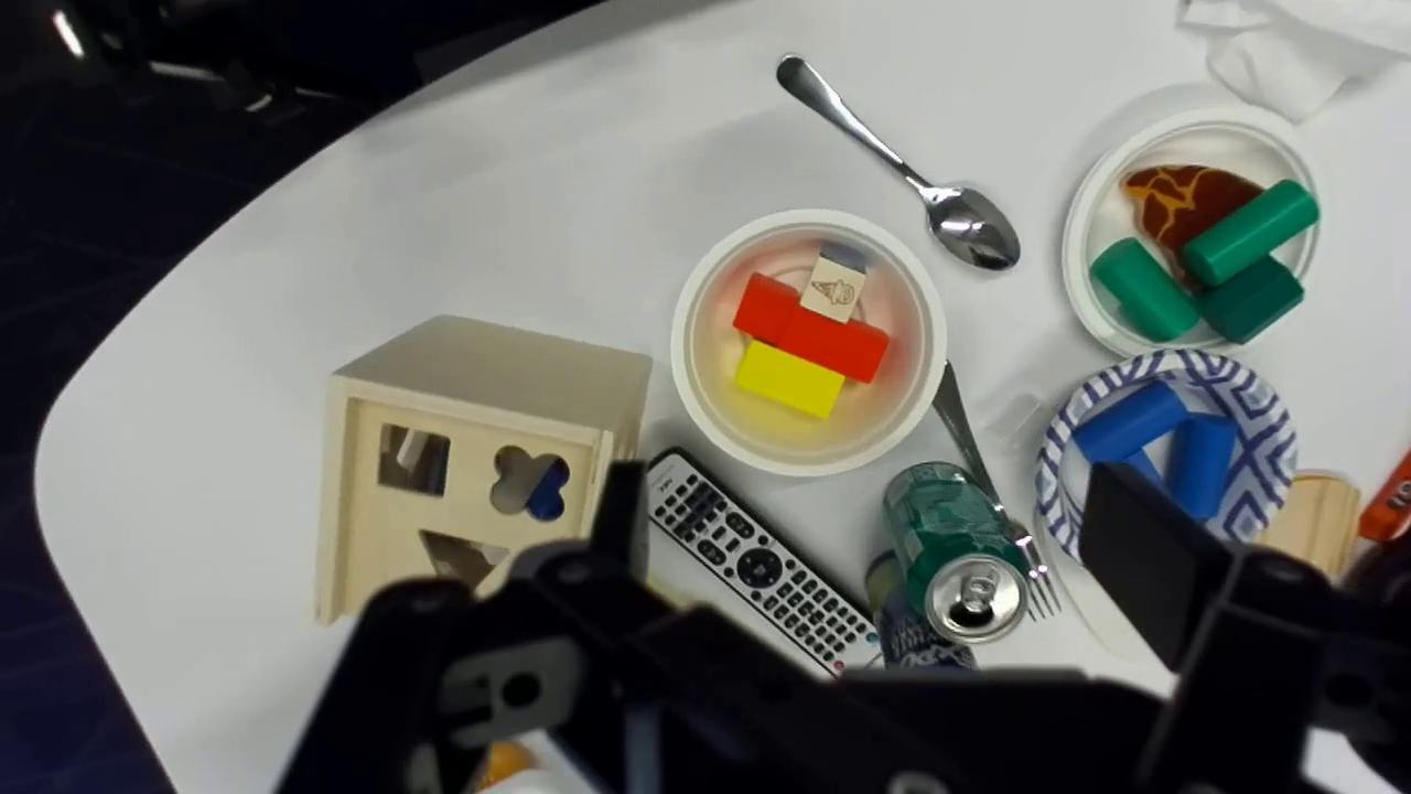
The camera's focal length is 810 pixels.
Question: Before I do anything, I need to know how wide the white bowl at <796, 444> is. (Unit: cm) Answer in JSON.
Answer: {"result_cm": 15.8}

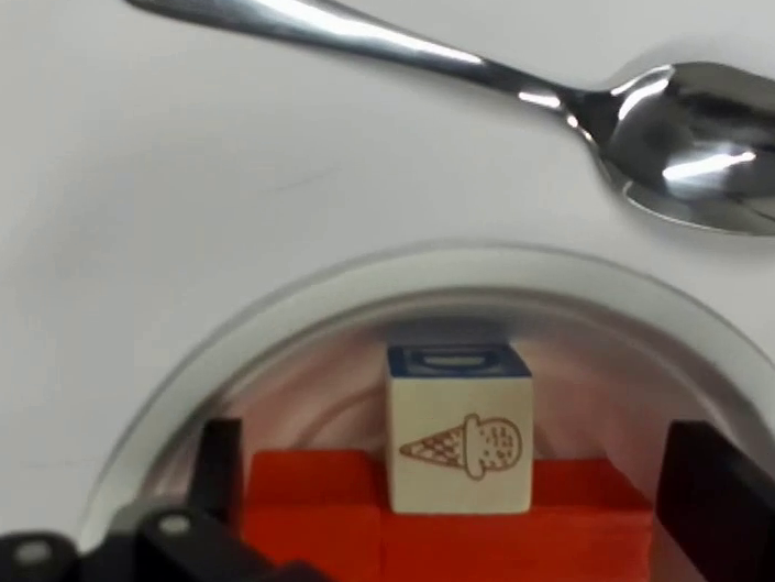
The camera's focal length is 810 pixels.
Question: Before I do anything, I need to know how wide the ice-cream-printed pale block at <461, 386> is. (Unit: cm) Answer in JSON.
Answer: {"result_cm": 3.0}

